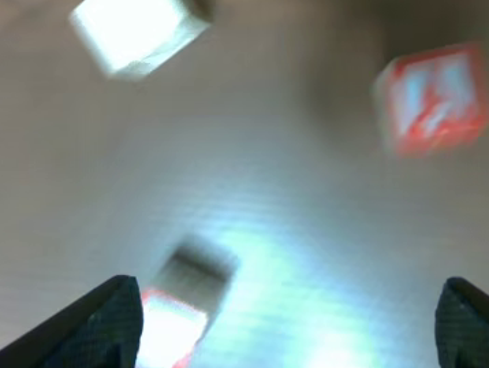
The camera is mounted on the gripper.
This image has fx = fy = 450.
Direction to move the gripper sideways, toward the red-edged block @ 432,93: right.
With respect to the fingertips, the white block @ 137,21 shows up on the left side of the frame.
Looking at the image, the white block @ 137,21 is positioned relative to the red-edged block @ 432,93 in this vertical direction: up.
